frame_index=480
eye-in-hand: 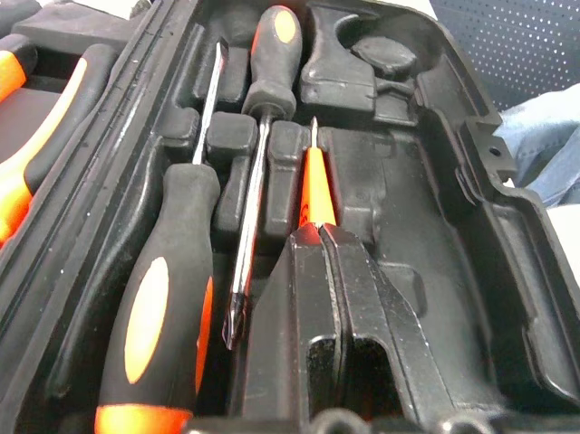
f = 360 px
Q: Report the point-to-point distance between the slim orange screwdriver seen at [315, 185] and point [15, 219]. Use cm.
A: 9.2cm
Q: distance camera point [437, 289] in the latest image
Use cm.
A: 12.5cm
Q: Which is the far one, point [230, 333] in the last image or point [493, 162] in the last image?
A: point [493, 162] in the last image
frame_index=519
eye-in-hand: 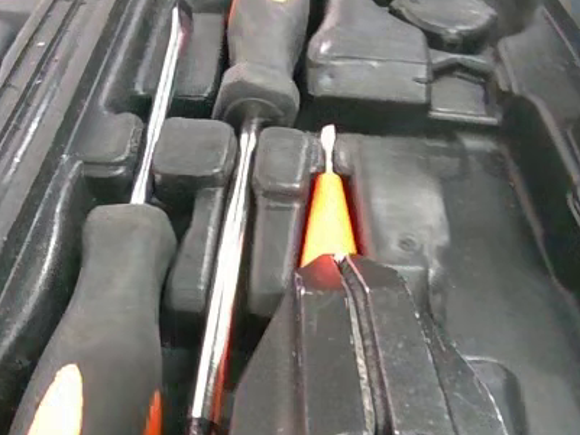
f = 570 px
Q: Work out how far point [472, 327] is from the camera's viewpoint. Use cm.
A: 12.6cm
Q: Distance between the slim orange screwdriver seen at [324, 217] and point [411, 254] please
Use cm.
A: 2.0cm
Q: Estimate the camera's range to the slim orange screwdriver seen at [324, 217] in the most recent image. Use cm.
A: 12.5cm
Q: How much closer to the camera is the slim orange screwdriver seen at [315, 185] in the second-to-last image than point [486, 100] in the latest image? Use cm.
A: 4.7cm
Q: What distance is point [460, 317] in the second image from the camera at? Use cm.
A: 12.8cm
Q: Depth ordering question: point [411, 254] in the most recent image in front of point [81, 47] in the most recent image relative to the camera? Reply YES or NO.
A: YES
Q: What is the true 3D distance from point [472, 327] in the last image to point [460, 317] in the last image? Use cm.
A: 0.3cm
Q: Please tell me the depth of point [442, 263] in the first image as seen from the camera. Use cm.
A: 13.2cm
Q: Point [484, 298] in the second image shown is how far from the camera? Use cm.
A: 13.2cm
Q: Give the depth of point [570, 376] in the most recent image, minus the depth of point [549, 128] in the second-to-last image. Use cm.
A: -65.7cm
